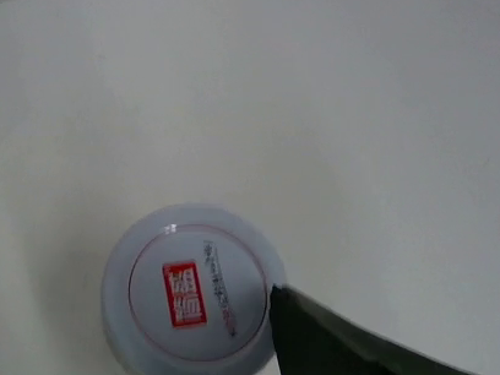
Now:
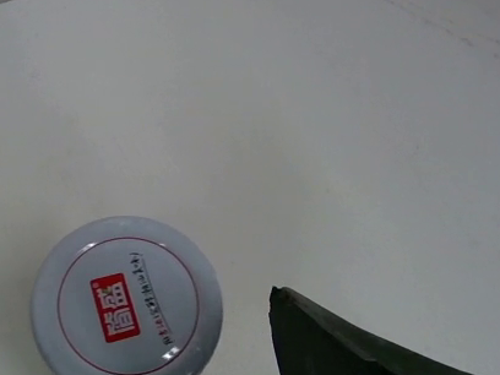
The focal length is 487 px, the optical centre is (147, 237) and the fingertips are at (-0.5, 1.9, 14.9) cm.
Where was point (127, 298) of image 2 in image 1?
[196, 286]
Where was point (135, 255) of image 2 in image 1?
[209, 243]
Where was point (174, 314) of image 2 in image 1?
[242, 304]
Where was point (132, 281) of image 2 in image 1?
[204, 268]
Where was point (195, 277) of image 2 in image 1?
[264, 269]
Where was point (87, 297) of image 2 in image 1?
[158, 281]
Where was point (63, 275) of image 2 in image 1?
[135, 258]
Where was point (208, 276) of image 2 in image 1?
[277, 269]
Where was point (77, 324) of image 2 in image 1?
[147, 307]
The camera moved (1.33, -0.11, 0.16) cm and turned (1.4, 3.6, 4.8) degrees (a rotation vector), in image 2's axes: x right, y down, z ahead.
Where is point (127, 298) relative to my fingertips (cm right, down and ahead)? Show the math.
Match in image 1: (196, 286)
Lens distortion: small
With the camera's turn undone = (196, 286) rotated by (-1.4, -3.6, -4.8) degrees = (170, 295)
Disparity in x = 170 − 127 = 43 px
Pixels from centre = 170 − 147 = 23 px
Depth = (focal length × move right − pixels from centre × move ahead) / disparity = (487 × 1.33 − 23 × 0.16) / 43 = (647.71 − 3.68) / 43 = 644.03 / 43 = 15.0 cm
Right of the camera = (x − centre x) × depth / focal length = (127 − 147) × 15.0 / 487 = -0.6 cm
Down from the camera = (y − centre y) × depth / focal length = (298 − 237) × 15.0 / 487 = 1.9 cm
From the fingertips = (right, down, depth) − fingertips = (-0.6, 1.9, 15.0) − (-0.5, 1.9, 14.9) = (-0.1, 0.0, 0.1) cm
Between the fingers? yes
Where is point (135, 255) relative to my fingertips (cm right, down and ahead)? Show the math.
Match in image 1: (209, 243)
Lens distortion: small
With the camera's turn undone = (209, 243) rotated by (-1.4, -3.6, -4.8) degrees = (179, 251)
Disparity in x = 179 − 135 = 44 px
Pixels from centre = 179 − 147 = 32 px
Depth = (focal length × move right − pixels from centre × move ahead) / disparity = (487 × 1.33 − 32 × 0.16) / 44 = (647.71 − 5.12) / 44 = 642.59 / 44 = 14.6 cm
Right of the camera = (x − centre x) × depth / focal length = (135 − 147) × 14.6 / 487 = -0.4 cm
Down from the camera = (y − centre y) × depth / focal length = (255 − 237) × 14.6 / 487 = 0.5 cm
From the fingertips = (right, down, depth) − fingertips = (-0.4, 0.5, 14.6) − (-0.5, 1.9, 14.9) = (0.1, -1.4, -0.3) cm
Between the fingers? maybe
